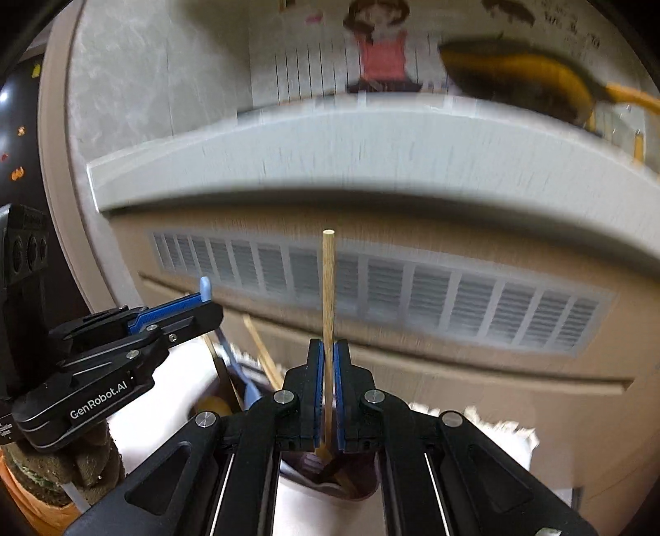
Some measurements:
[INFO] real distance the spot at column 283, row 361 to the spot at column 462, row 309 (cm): 25
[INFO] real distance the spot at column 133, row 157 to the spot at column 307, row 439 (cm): 63
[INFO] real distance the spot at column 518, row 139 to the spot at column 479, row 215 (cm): 6
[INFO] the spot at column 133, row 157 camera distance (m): 0.40
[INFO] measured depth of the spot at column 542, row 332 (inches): 6
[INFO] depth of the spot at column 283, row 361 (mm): 341
